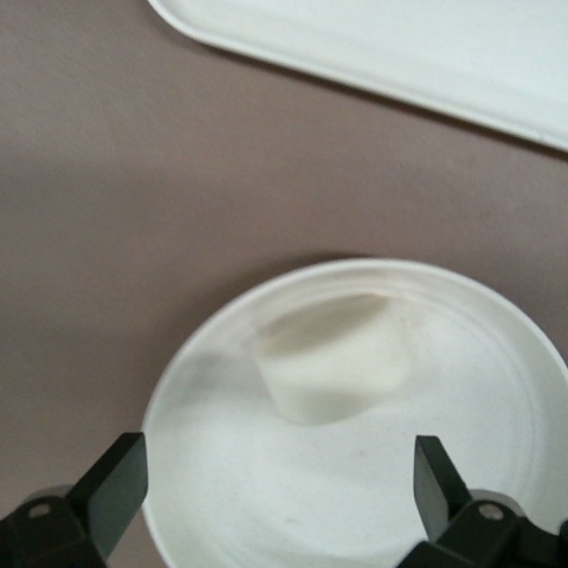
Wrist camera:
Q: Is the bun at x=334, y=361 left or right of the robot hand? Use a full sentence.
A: The bun at x=334, y=361 lies to the gripper's right.
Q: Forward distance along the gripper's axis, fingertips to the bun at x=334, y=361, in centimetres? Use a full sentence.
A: Along where the gripper points, the separation between its tips and the bun at x=334, y=361 is 4.6 cm.
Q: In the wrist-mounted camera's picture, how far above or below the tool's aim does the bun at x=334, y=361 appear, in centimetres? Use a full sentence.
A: On the wrist cam picture, the bun at x=334, y=361 is away from where the fingers aim, vertically, by 2.6 cm up.
